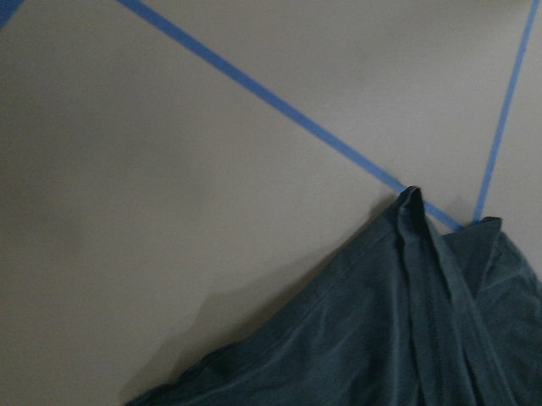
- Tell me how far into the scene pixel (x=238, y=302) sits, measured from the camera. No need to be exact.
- 11 inches
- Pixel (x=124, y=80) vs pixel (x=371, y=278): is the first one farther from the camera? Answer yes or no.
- no
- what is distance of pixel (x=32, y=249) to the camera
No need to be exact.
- 9 inches
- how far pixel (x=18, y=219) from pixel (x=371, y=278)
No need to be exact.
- 10 inches
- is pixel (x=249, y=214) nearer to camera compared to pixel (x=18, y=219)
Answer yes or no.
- no
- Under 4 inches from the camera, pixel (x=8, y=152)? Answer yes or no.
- no
